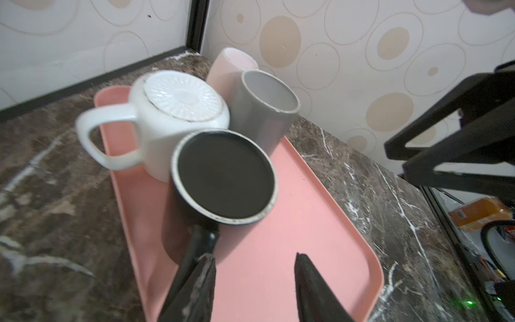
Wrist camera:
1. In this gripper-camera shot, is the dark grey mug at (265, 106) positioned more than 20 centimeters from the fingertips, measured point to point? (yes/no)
no
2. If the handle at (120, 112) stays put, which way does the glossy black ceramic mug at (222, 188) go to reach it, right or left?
left
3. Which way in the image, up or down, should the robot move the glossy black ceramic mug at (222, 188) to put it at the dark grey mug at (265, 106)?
up
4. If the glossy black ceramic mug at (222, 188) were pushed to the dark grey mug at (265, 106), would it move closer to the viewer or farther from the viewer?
farther
